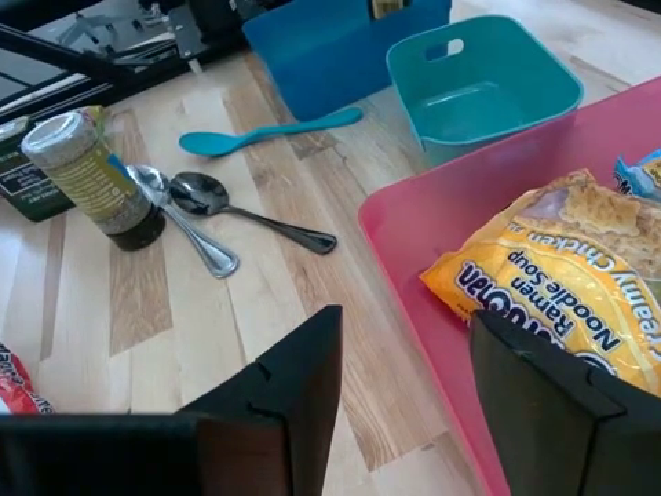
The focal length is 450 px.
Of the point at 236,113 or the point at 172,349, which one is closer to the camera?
the point at 172,349

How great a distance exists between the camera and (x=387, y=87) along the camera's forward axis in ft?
1.44

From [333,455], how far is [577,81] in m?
0.26

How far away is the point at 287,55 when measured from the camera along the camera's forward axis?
50.8 centimetres

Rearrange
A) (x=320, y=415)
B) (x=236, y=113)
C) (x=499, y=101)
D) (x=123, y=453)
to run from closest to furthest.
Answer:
1. (x=123, y=453)
2. (x=320, y=415)
3. (x=499, y=101)
4. (x=236, y=113)

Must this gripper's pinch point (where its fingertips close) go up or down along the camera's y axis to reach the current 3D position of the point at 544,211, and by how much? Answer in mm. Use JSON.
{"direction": "up", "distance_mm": 40}

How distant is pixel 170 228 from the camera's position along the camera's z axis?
39.2 cm

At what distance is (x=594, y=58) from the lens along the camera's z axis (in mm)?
377

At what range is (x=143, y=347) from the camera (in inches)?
12.27

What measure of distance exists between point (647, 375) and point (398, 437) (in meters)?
0.12

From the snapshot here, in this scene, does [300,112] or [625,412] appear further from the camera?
[300,112]

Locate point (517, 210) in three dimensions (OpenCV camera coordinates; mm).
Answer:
(108, -22, 253)

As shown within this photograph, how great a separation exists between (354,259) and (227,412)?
250 mm

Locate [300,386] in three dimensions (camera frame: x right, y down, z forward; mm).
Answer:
(-4, 21, 69)

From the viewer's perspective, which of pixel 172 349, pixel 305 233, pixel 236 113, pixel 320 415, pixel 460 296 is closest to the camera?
pixel 320 415

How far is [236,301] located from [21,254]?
246 millimetres

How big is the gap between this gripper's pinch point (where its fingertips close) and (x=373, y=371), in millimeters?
151

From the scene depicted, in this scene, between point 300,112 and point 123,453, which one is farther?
point 300,112

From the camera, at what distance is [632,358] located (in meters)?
0.17

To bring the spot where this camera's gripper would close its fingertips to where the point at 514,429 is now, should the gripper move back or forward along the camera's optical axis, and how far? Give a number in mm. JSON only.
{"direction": "back", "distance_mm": 29}

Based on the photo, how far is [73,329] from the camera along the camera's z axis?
0.34 m

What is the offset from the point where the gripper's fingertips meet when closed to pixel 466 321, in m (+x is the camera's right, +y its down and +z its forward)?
(0.055, 0.021, 0.132)

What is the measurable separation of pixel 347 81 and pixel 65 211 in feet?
0.99

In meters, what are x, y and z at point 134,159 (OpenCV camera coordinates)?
(-0.204, -0.093, 0.487)

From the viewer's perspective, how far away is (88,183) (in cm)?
33.7

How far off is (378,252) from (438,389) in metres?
0.08

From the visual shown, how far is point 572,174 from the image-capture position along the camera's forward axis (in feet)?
0.80
